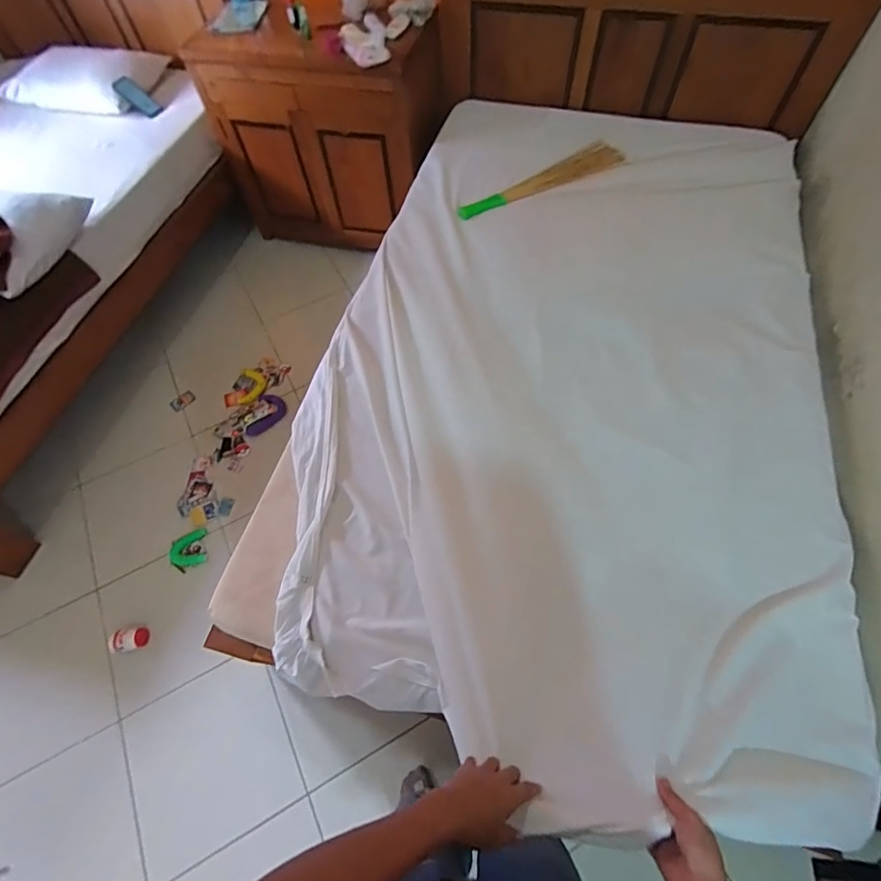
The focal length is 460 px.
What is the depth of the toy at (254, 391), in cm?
176.4
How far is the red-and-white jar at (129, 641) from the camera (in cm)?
132.6
